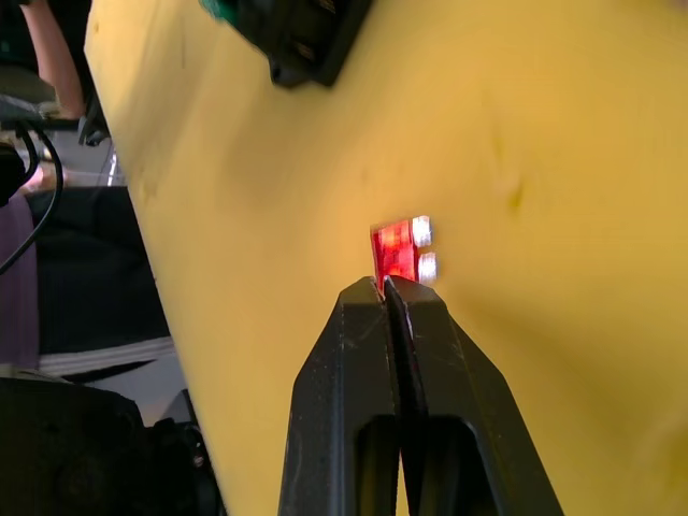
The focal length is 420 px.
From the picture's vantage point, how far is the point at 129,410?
0.926 feet

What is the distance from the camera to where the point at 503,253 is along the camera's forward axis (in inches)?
3.71

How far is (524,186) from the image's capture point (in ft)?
0.304

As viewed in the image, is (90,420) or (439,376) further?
(90,420)

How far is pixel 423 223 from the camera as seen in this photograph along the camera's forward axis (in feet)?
0.369

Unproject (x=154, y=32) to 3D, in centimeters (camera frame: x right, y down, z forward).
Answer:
(-12.7, -14.7, 28.0)

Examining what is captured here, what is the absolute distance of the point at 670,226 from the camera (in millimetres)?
72

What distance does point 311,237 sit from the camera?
147 millimetres

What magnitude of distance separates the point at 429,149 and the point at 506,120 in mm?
22

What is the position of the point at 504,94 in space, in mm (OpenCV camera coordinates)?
(37, -37, 97)

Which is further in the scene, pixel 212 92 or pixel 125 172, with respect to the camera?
pixel 125 172

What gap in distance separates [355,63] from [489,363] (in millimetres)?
103

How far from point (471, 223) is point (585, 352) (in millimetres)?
37

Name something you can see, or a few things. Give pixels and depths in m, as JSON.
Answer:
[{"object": "fuse", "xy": [400, 247], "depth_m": 0.118}]

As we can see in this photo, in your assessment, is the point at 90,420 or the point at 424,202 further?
the point at 90,420

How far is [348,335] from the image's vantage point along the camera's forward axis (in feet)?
0.230

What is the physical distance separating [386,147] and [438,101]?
20 millimetres

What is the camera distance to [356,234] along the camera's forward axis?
131mm
